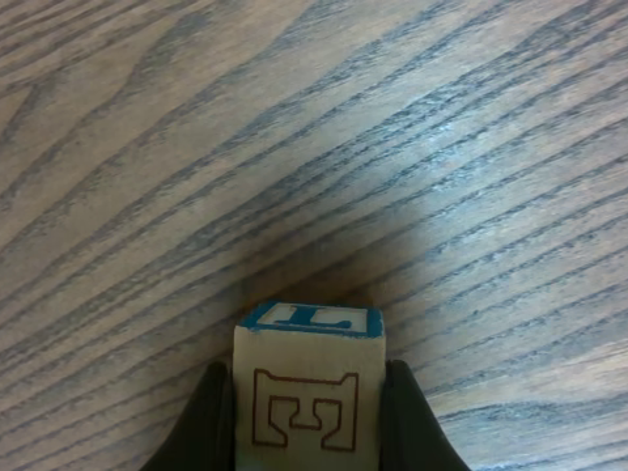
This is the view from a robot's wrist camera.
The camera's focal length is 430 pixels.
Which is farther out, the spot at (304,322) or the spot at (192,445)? the spot at (304,322)
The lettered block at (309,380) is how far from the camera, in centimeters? 8.3 cm
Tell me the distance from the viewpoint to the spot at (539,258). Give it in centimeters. 10.8 cm
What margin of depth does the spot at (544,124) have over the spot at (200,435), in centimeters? 3.8 cm
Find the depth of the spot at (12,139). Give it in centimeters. 12.5 cm
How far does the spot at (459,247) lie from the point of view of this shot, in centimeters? 11.0 cm
